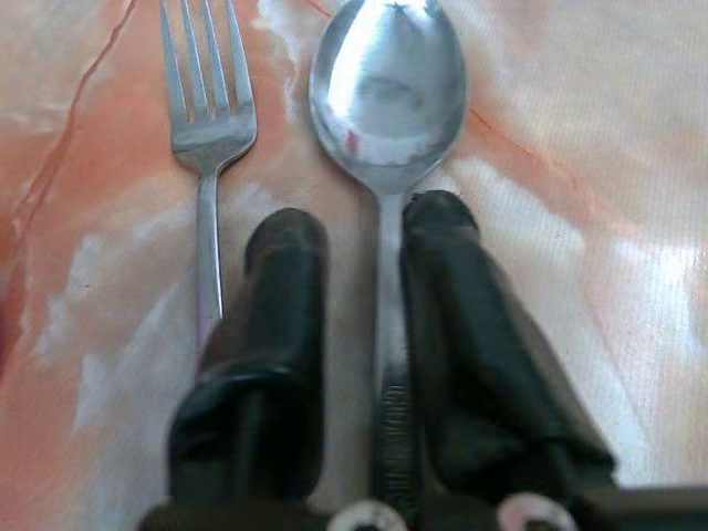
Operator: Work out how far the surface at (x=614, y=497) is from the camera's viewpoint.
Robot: approximately 4 inches
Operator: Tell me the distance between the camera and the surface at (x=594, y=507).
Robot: approximately 4 inches
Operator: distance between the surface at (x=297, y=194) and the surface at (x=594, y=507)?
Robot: approximately 4 inches
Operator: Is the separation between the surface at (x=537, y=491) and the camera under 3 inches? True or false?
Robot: false
